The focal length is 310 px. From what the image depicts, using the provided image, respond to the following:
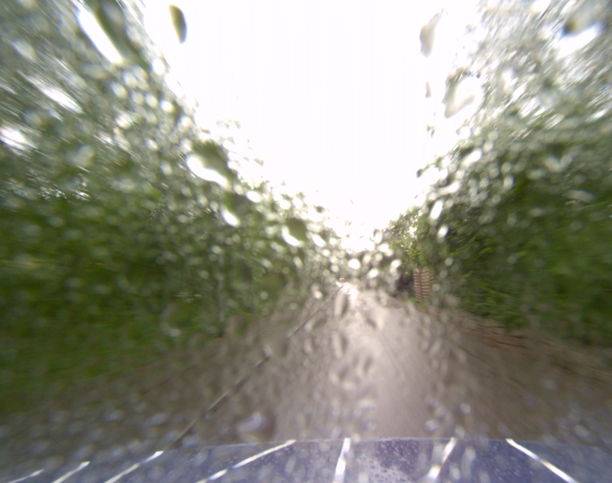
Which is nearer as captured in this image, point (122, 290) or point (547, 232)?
point (547, 232)

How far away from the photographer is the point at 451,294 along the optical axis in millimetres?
9987

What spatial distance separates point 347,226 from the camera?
28003 millimetres

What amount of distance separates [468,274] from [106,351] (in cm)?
858

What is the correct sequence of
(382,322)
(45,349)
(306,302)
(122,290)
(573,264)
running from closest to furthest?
(573,264) → (45,349) → (122,290) → (382,322) → (306,302)

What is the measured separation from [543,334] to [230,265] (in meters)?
8.59

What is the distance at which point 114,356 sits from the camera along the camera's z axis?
545cm

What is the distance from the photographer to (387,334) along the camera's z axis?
356 inches

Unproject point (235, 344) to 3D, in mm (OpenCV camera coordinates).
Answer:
(-1676, 2536, 7778)

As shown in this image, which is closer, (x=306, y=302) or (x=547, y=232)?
(x=547, y=232)

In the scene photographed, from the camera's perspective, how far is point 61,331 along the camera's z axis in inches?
210

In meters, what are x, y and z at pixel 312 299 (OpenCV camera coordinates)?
(0.60, 4.37, 23.16)

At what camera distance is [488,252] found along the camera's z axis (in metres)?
5.93

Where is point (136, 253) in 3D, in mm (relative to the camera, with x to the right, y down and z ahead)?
(-3345, 289, 6914)

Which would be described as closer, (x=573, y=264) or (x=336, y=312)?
(x=573, y=264)

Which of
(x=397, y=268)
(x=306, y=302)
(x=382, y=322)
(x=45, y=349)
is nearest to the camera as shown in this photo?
(x=45, y=349)

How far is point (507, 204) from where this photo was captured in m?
6.60

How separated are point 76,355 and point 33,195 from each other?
2721 millimetres

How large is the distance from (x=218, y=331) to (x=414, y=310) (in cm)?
1015

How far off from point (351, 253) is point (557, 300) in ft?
87.5

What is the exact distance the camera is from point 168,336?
233 inches

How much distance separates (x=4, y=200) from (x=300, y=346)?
591 centimetres

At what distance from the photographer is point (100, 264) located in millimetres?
6848
